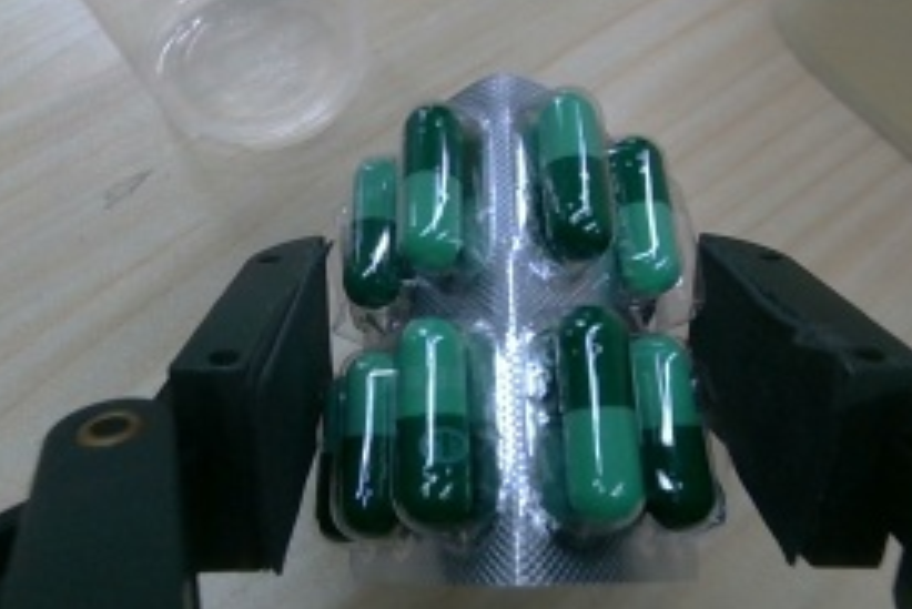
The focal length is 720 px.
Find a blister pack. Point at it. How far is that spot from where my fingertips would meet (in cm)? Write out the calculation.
Where the fingertips would meet: at (521, 284), depth ≈ 11.2 cm
Blister pack: at (517, 470), depth ≈ 7.8 cm
Forward = object depth - fingertip depth = 7.8 - 11.2 = -3.4 cm
Right of the fingertips ≈ -0.4 cm
Down from the fingertips ≈ 1.8 cm
Distance = √(forward² + right² + down²) = √((-3.4)² + (-0.4)² + 1.8²) = 3.9 cm
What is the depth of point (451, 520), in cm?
7.1
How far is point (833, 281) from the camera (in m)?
0.145
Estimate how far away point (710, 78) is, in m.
0.168
